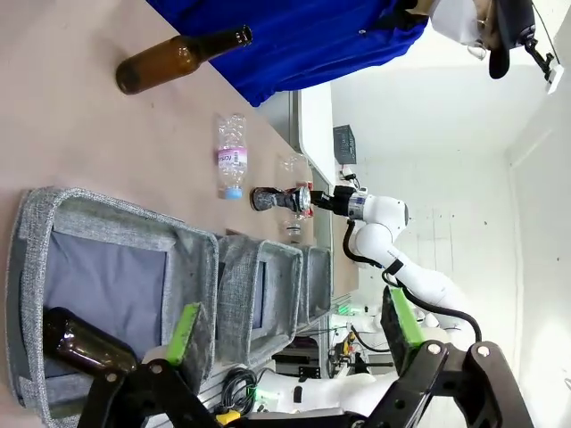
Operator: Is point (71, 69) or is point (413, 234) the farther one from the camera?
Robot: point (413, 234)
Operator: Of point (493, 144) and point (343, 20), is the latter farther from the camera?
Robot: nope
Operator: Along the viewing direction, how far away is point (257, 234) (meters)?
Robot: 0.76 metres
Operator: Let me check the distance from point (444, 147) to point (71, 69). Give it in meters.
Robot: 3.39 metres
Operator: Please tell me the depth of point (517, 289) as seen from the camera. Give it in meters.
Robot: 2.84 metres
